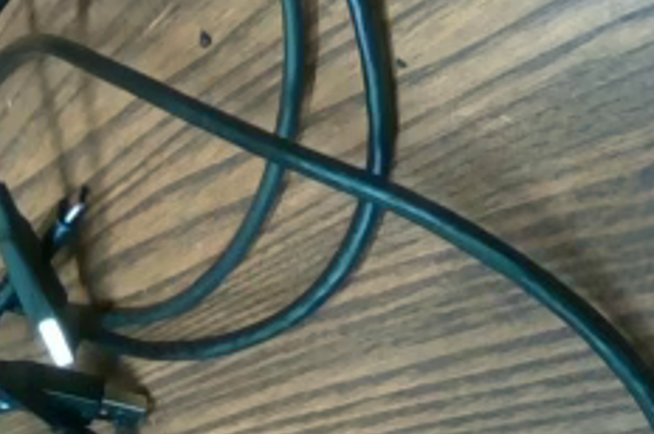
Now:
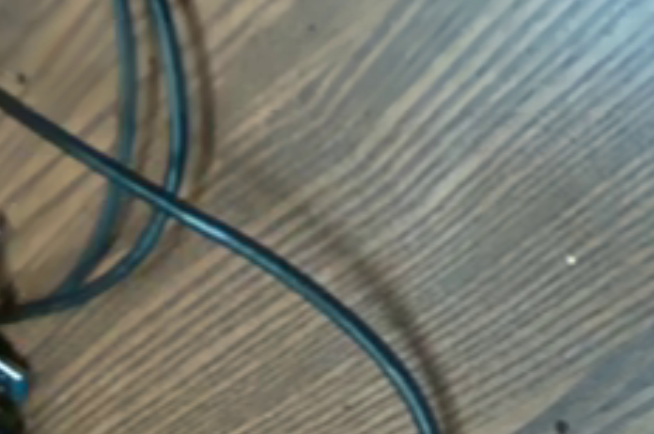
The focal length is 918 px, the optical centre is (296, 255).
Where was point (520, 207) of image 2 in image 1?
out of view
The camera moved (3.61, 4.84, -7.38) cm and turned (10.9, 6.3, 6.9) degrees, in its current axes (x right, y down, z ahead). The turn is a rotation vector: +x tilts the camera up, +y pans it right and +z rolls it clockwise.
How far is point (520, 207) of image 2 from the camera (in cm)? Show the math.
In image 1: out of view, so can't triangulate
Depth by eye ~ 20.2 cm
